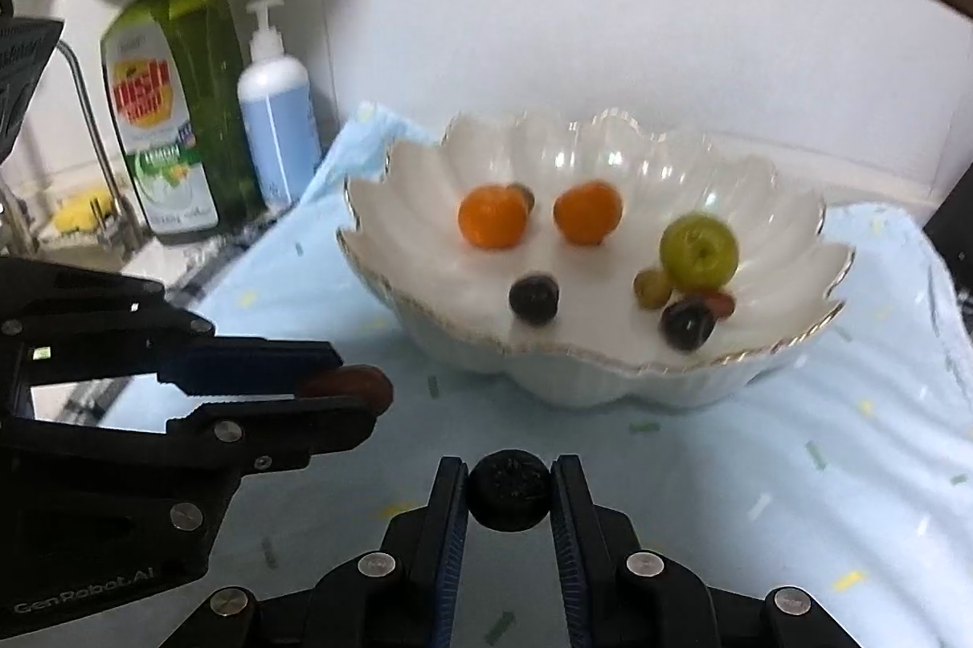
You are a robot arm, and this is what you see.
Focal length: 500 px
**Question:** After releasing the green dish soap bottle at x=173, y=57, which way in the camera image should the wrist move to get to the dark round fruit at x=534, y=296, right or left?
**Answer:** Right.

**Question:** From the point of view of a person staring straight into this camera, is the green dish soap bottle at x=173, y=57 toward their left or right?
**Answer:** Right.

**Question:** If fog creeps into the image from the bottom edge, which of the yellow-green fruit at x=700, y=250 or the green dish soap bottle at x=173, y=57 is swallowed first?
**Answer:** The yellow-green fruit.

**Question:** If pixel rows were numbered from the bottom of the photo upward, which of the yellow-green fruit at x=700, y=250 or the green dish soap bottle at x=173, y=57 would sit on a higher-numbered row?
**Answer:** The green dish soap bottle.

